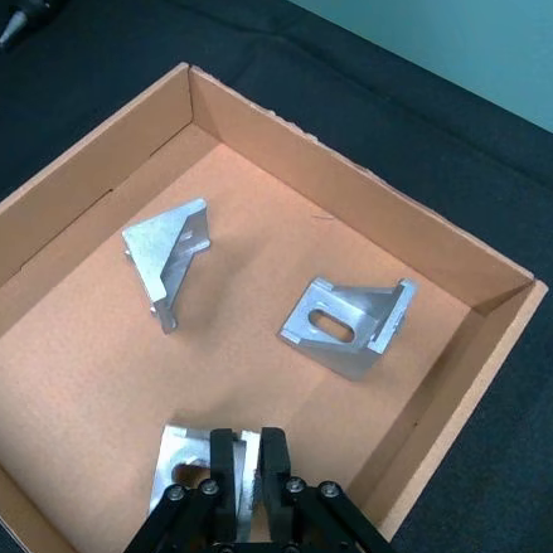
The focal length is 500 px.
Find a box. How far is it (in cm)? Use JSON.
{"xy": [22, 348], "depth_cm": 22.8}
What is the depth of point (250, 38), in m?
0.32
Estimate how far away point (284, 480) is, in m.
0.14
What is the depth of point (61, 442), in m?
0.21
